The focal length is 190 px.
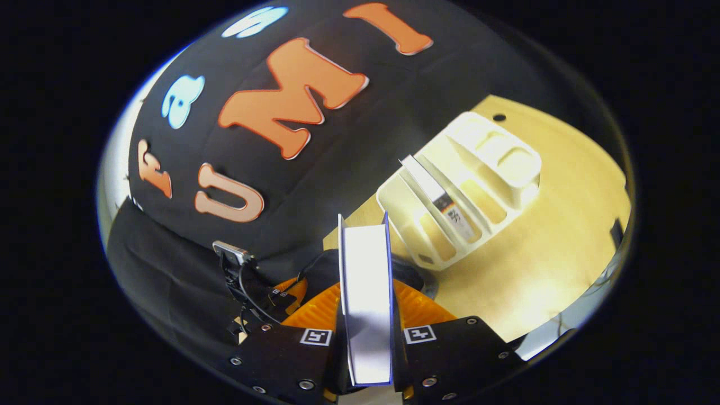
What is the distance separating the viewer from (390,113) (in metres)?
0.500

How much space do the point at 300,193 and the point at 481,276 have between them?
644 millimetres

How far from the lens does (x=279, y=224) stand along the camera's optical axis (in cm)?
69.4

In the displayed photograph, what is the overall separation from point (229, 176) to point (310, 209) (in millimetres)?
352

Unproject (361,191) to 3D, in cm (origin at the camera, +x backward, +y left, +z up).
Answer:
(-72.9, -0.2, 7.2)

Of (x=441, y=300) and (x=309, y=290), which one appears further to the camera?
(x=441, y=300)

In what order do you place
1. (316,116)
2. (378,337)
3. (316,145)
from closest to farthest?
(378,337)
(316,116)
(316,145)

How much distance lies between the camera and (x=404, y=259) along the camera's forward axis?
53.3 centimetres

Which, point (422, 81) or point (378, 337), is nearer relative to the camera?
point (378, 337)

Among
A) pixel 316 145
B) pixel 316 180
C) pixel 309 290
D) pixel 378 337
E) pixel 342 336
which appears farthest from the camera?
pixel 316 180

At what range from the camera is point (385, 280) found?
0.115 m

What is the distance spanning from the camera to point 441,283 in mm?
410

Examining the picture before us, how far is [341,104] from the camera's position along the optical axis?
435mm

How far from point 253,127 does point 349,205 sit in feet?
1.659

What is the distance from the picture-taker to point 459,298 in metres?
0.347

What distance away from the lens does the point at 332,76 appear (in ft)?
1.166

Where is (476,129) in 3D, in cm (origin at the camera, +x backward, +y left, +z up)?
(-32.9, -27.4, 20.9)

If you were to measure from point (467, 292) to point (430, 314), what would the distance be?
0.374 meters

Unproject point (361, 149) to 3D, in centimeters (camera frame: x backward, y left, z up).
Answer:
(-58.0, -0.1, 22.0)

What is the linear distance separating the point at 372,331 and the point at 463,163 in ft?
1.667

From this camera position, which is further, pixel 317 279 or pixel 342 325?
pixel 317 279

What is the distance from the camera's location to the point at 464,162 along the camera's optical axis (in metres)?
0.436

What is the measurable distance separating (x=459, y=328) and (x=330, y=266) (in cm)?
31.9
